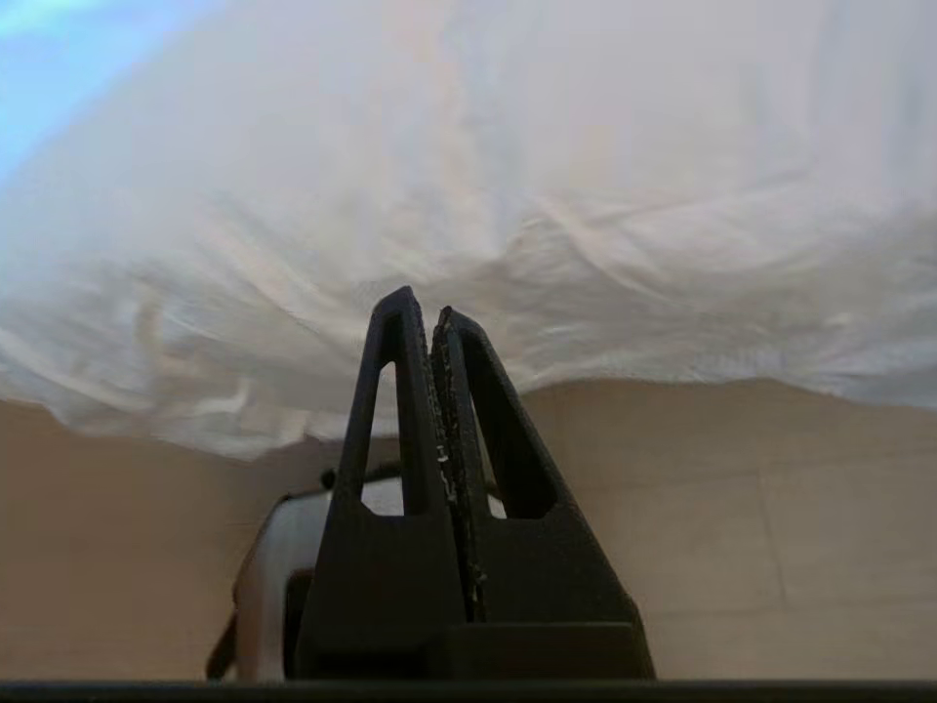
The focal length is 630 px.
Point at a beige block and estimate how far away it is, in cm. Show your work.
Position in the image: (886, 525)
Opposite edges: (883, 460), (893, 596)
Apparent size = sqrt((893 - 883)**2 + (596 - 460)**2) = 136 px
Actual size ~ 19.6 cm
Distance from the camera = focal length * actual size / apparent size = 630 * 19.6 / 136 = 90.8 cm
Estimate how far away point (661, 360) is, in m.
0.480
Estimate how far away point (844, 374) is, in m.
0.444
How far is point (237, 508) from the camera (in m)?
1.110
